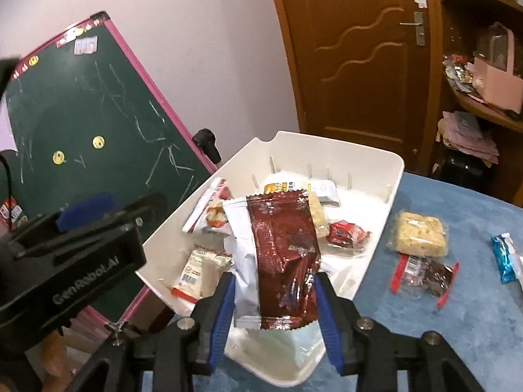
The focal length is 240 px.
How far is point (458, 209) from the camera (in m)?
0.305
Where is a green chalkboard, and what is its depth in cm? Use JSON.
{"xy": [142, 125], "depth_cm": 48.8}
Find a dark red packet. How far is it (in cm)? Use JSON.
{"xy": [283, 230], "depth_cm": 12.9}
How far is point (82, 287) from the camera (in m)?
0.075
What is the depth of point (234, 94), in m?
0.985
